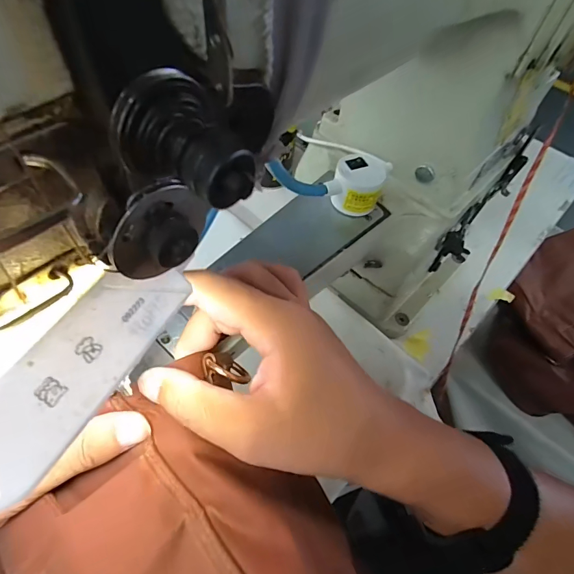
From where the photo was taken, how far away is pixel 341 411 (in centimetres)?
18.1

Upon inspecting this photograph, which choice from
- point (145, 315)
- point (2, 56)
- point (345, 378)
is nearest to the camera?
point (2, 56)

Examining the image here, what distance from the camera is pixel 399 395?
14.37 inches

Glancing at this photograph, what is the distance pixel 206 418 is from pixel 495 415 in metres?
0.59

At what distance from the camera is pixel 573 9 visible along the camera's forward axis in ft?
0.71

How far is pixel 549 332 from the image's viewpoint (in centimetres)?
57.4

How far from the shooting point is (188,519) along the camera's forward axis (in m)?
0.17

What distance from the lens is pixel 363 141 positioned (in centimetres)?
31.9

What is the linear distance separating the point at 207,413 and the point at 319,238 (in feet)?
0.52

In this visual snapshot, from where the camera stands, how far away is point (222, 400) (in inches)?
7.01

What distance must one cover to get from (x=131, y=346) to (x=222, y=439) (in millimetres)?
81

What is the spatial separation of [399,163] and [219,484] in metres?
0.26

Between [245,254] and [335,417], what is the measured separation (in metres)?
0.14

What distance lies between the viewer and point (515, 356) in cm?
57.4

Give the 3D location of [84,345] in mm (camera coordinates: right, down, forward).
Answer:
(-53, 15, 101)

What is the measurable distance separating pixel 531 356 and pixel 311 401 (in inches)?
20.08

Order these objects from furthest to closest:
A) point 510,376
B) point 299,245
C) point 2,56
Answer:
point 510,376 → point 299,245 → point 2,56

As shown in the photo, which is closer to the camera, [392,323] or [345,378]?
[345,378]

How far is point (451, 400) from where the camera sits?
65.4 centimetres

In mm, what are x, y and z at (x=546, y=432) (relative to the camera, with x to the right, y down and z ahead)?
(389, 217, 586)

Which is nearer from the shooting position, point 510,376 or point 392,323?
point 392,323

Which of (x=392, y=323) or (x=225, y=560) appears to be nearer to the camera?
(x=225, y=560)

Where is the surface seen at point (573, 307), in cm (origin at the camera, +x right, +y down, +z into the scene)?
(45.8, 3.3, 62.5)
